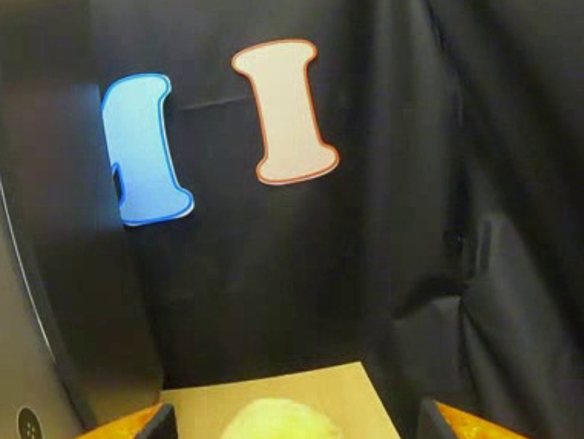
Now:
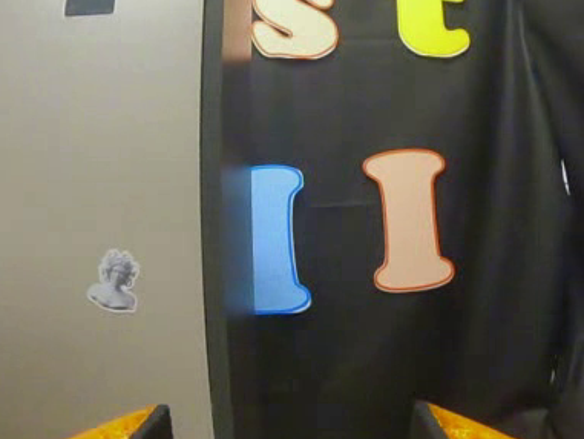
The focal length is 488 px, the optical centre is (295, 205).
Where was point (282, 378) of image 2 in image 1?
[178, 285]
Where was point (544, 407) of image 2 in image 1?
[456, 294]
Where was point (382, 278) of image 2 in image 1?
[264, 172]
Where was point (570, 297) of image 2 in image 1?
[466, 178]
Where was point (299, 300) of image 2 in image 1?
[181, 203]
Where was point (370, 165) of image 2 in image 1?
[239, 60]
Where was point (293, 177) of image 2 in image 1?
[160, 83]
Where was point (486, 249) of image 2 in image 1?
[374, 132]
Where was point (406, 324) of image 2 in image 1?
[299, 215]
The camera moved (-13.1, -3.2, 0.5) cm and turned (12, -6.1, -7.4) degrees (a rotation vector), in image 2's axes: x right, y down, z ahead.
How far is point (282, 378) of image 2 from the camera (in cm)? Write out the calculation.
Same point in image 1: (178, 285)
Lens distortion: too large to triangulate
Depth ≈ 88.3 cm
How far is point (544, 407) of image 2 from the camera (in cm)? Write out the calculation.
Same point in image 1: (456, 294)
Lens distortion: too large to triangulate
Depth ≈ 84.6 cm
